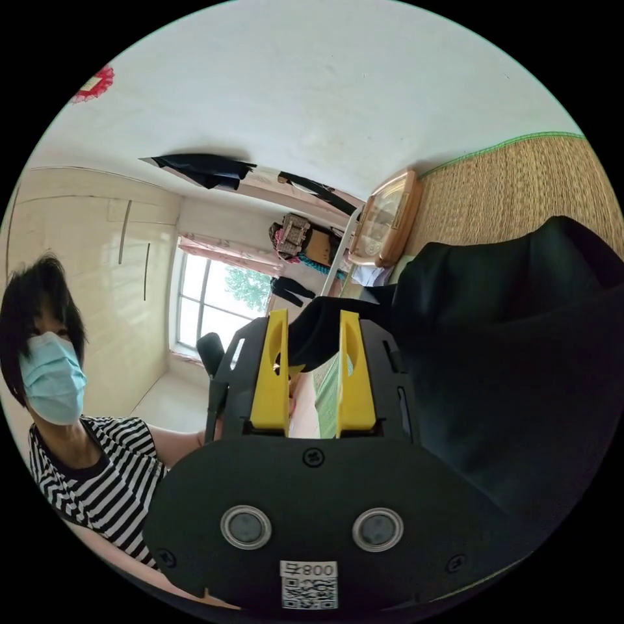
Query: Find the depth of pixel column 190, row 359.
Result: About 171.5 inches.
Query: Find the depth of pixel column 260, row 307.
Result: About 160.2 inches.
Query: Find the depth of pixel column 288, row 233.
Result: About 96.2 inches.
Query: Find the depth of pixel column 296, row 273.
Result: About 139.5 inches.
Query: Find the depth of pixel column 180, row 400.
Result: About 154.9 inches.
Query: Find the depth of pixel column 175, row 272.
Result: About 139.8 inches.
